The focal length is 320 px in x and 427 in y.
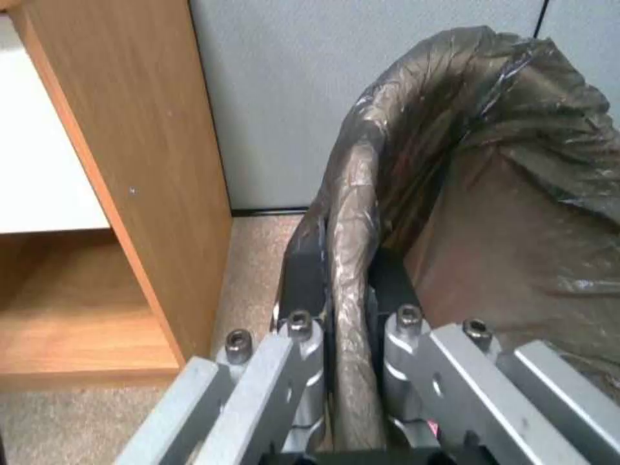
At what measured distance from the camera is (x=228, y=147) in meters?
0.59

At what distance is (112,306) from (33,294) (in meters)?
0.13

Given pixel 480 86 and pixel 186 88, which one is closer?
pixel 480 86

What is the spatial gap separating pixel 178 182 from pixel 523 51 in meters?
0.35

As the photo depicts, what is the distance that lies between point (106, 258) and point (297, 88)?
15.21 inches

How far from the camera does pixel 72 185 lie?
0.817 feet

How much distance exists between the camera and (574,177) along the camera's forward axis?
18.1 cm

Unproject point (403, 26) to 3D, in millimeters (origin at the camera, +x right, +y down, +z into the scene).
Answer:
(156, -257, 517)

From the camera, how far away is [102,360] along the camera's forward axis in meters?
0.42

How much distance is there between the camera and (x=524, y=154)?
18.5cm

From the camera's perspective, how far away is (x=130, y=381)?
44.3 centimetres

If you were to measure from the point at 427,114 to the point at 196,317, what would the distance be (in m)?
0.37

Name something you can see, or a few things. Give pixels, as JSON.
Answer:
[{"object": "dark liner", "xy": [351, 213]}]

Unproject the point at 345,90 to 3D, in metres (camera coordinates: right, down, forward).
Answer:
(0.066, -0.193, 0.561)

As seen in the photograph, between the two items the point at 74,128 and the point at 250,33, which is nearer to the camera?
the point at 74,128

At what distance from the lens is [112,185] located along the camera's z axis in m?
0.26

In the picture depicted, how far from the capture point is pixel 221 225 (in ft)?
1.81

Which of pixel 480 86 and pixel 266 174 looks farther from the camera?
pixel 266 174
